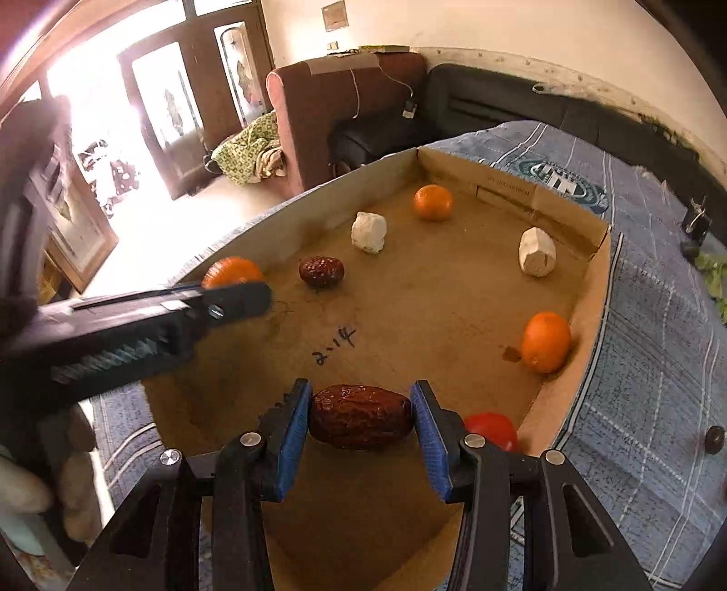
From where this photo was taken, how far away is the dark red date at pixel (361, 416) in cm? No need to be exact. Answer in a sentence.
That's 11 centimeters.

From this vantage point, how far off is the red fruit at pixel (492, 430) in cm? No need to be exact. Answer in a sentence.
It's roughly 9 centimeters from the lens.

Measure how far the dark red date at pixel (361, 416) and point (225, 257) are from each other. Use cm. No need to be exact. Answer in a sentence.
It comes to 14 centimeters.

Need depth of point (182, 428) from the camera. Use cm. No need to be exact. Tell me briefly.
Approximately 11 centimeters.

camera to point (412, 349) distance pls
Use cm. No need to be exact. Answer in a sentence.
I'd say 15 centimeters.

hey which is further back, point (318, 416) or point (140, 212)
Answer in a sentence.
That's point (140, 212).

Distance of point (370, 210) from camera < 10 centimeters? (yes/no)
No

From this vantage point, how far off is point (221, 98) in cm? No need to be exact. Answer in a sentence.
The depth is 198 centimeters.

